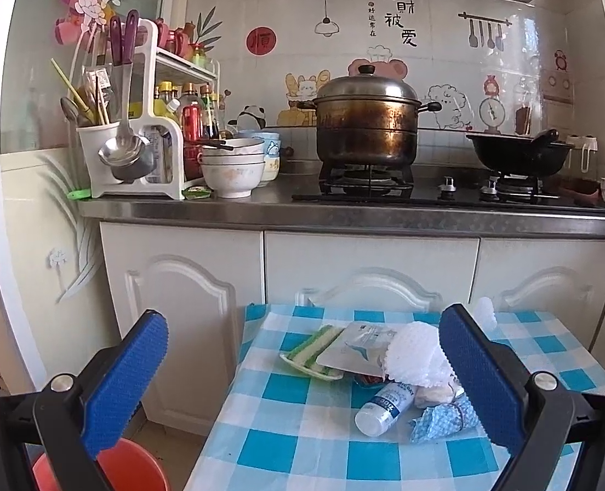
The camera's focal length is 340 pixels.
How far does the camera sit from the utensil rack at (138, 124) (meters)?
0.582 meters
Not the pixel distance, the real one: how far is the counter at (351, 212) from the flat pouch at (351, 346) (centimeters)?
23.3 centimeters
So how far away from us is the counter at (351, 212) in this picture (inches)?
22.2 inches
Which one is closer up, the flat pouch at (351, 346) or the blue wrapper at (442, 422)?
the blue wrapper
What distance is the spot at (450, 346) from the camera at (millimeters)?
105 millimeters
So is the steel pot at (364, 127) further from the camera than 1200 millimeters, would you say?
no
